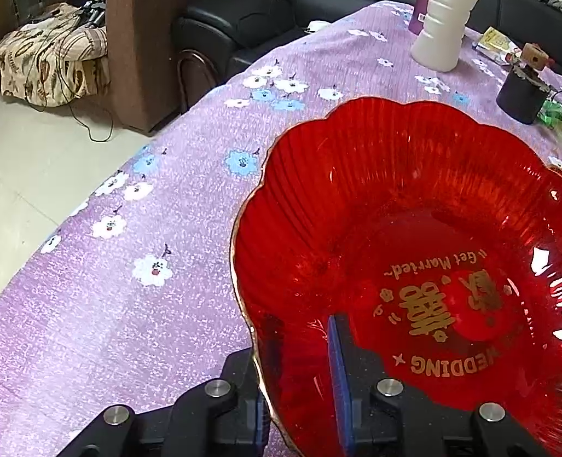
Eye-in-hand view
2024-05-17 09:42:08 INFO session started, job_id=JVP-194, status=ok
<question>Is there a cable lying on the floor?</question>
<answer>Yes, a dark cable trails onto the floor.</answer>
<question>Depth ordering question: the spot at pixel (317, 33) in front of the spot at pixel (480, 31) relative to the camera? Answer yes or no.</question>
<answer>yes</answer>
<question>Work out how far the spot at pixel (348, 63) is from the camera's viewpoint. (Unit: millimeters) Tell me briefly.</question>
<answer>Estimated at 317 millimetres.</answer>
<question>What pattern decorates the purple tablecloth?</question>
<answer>It has a pattern of white and blue flowers.</answer>
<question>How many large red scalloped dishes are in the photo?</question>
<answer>Just one.</answer>
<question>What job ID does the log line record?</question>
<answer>JVP-194</answer>
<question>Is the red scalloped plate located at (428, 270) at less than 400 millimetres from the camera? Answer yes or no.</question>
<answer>yes</answer>
